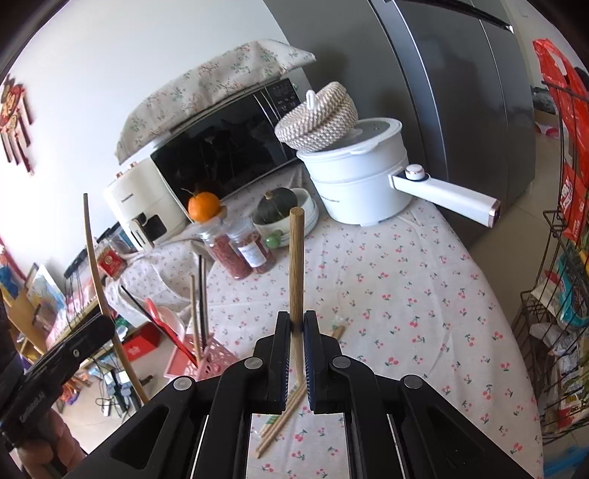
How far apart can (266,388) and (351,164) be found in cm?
38.2

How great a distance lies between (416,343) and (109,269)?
949 mm

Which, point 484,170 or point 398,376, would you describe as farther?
point 484,170

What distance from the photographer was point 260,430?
0.230m

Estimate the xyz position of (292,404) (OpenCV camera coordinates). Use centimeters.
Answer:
(-0.4, 21.6, 24.7)

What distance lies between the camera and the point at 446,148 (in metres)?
0.414

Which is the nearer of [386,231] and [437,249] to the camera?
[437,249]

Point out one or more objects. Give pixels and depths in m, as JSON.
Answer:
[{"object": "pink basket", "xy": [212, 365], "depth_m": 0.262}, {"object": "white pot", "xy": [356, 175], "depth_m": 0.398}]

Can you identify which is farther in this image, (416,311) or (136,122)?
(136,122)

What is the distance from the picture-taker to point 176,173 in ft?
1.870

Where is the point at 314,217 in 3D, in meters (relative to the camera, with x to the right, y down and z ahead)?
(0.045, -0.051, 0.529)

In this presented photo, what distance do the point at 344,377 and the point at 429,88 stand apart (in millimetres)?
532

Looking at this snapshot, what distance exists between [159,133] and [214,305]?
0.456 metres

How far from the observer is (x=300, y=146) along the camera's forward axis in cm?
41.1

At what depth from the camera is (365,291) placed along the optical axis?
357 mm

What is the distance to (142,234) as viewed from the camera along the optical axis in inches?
23.71

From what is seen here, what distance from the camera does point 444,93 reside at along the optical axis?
0.353 metres

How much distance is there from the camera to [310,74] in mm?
727
